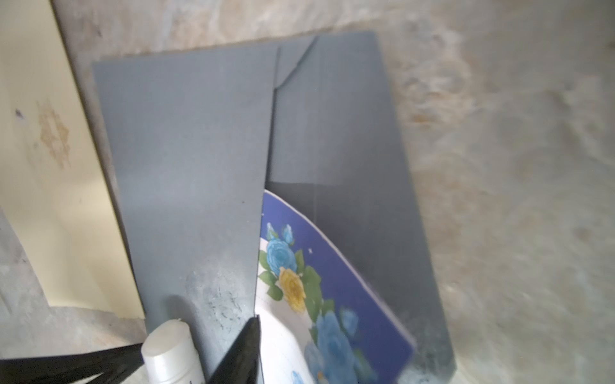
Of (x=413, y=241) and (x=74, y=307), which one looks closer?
(x=413, y=241)

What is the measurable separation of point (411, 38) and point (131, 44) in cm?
11.8

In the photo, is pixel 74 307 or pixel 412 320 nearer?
pixel 412 320

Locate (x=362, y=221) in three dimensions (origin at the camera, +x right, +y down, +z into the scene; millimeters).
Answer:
(27, 6, 86)

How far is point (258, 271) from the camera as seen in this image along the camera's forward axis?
102 millimetres

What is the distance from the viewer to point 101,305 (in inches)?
6.07

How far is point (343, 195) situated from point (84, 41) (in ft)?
0.47

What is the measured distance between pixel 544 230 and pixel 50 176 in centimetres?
24.5

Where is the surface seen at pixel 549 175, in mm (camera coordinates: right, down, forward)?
(77, -9, 66)

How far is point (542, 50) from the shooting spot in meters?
0.06

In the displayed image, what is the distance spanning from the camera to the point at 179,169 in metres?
0.10

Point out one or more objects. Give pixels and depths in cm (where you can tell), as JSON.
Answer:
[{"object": "flowered letter", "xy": [332, 299]}, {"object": "grey envelope", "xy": [186, 166], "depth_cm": 10.3}]

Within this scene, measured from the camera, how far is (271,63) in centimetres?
8.0

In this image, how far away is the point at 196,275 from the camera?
11.6cm

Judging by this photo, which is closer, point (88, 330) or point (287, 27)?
point (287, 27)

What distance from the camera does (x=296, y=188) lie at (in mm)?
91

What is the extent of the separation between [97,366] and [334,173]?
0.17 metres

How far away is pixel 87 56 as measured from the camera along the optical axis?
0.356 ft
